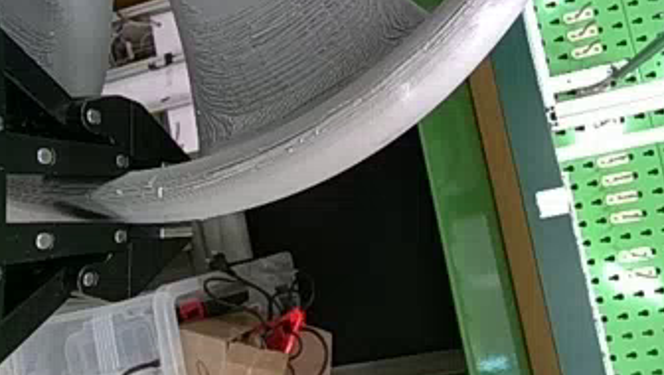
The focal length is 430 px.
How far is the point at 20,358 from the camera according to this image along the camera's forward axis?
0.75m

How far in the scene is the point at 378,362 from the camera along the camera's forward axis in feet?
4.02

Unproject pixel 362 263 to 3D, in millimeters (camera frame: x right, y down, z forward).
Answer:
(92, 226, 1257)

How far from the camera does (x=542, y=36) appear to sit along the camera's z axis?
1125 millimetres

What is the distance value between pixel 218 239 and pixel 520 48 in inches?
40.75

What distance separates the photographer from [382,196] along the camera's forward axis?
125.6 centimetres

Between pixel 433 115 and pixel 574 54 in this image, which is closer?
pixel 433 115

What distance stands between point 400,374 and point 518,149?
3.514 feet

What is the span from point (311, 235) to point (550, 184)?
3.394 feet

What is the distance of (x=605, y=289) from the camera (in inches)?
41.09

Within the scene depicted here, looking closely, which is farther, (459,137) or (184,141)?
(184,141)

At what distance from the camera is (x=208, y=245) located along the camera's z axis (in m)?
1.21

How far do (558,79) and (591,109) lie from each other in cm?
86.5

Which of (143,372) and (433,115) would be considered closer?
(433,115)

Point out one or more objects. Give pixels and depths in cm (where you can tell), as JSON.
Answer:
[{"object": "clear plastic bin", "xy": [101, 364]}, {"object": "cardboard box", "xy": [236, 374], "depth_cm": 67.4}, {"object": "gray wheel", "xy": [358, 141]}]

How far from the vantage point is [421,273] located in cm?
122.1

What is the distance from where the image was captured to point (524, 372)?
0.41m

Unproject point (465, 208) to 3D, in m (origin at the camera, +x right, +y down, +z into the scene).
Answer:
(0.139, 0.022, 0.434)
